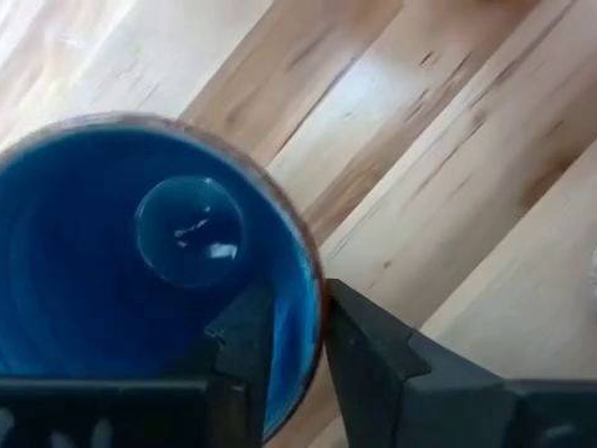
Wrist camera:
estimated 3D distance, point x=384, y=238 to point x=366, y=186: 2.7 centimeters.
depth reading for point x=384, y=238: 19.7 centimeters.
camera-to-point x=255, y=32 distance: 17.4 centimeters.
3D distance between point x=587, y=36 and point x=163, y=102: 19.2 centimeters.
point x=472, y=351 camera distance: 16.2 centimeters.
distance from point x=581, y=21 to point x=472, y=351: 15.4 centimeters.
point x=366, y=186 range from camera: 19.1 centimeters.
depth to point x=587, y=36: 19.1 centimeters.
